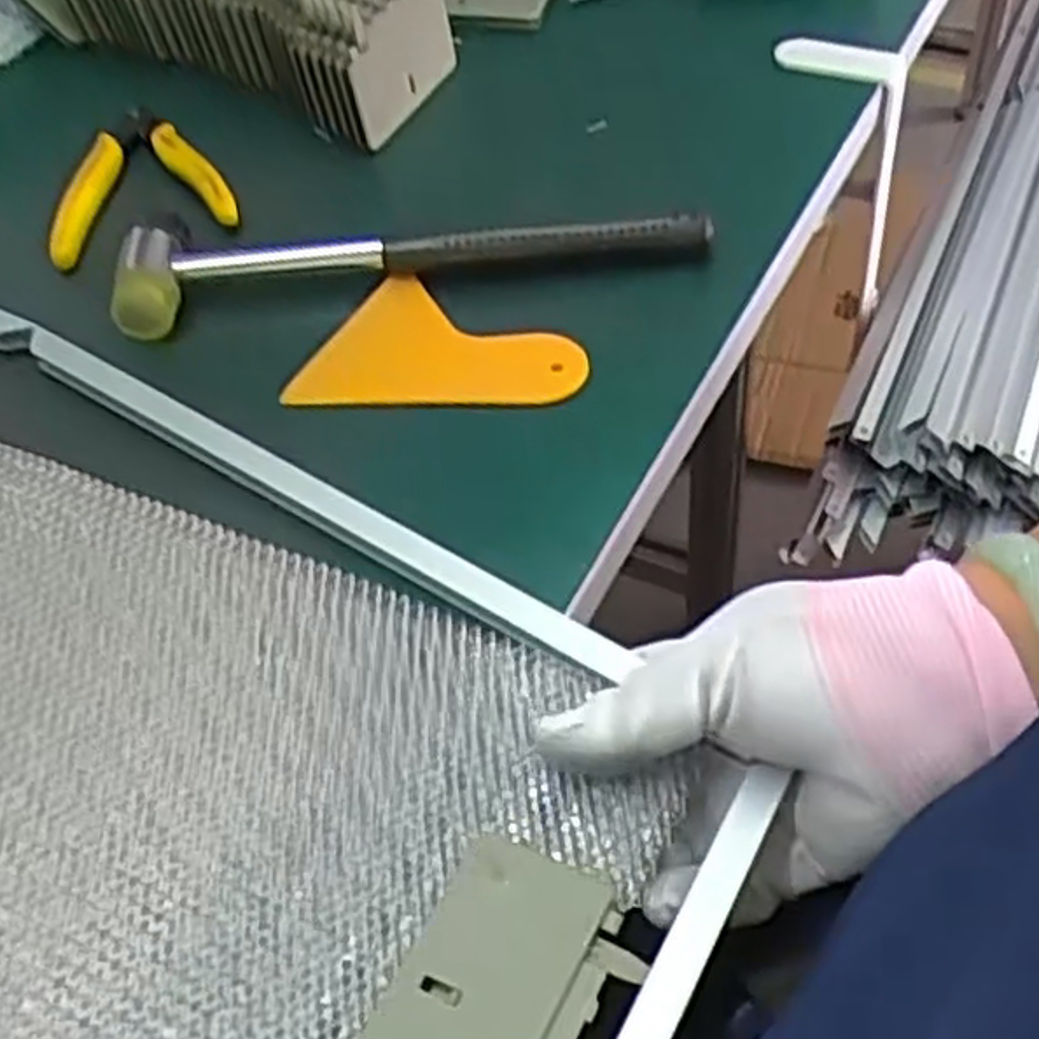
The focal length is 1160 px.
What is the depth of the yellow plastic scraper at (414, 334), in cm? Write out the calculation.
Edges: (292, 377), (589, 377)
True span parallel to the image plane ≈ 11.3 cm
Span in pixels = 589 - 292 = 297 px
Depth = focal length × true span / span in pixels = 1160 × 11.3 / 297 = 44.1 cm
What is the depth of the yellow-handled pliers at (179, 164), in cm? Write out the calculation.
Edges: (46, 246), (236, 196)
True span parallel to the image plane ≈ 8.8 cm
Span in pixels = √((236 - 46)² + (246 - 196)²) = 196 px
Depth = focal length × true span / span in pixels = 1160 × 8.8 / 196 = 52.1 cm
